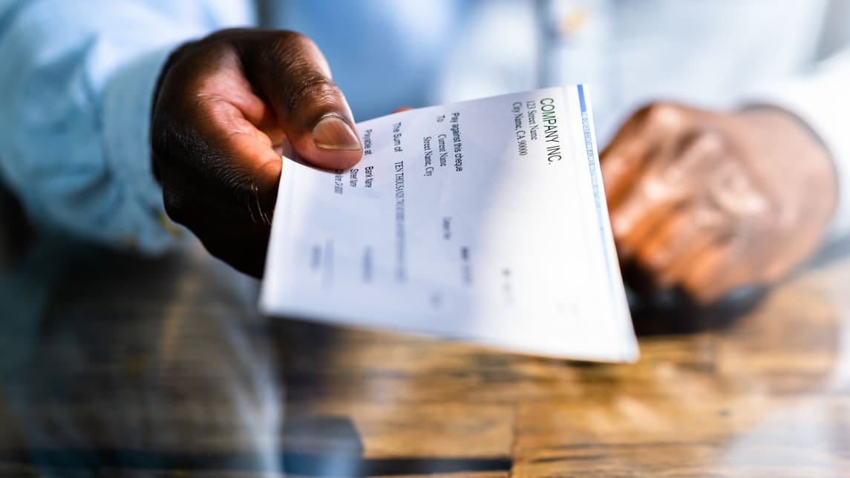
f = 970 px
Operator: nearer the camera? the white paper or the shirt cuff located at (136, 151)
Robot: the white paper
